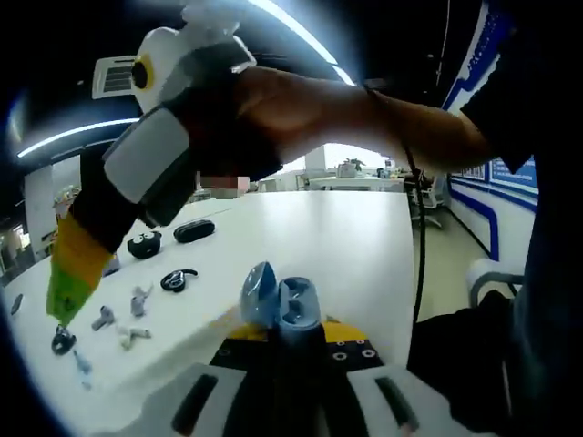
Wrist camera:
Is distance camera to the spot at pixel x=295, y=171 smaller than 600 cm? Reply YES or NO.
YES
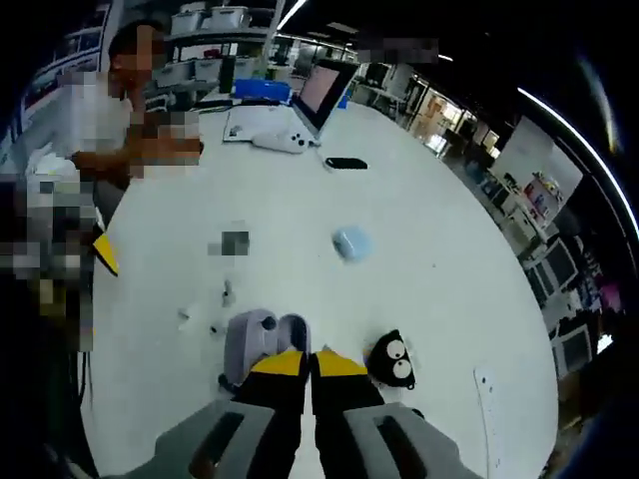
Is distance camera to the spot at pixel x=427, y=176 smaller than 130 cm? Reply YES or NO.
YES
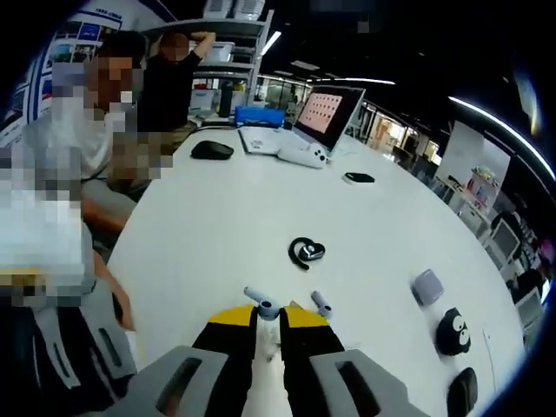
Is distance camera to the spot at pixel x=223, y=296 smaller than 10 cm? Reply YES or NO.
NO
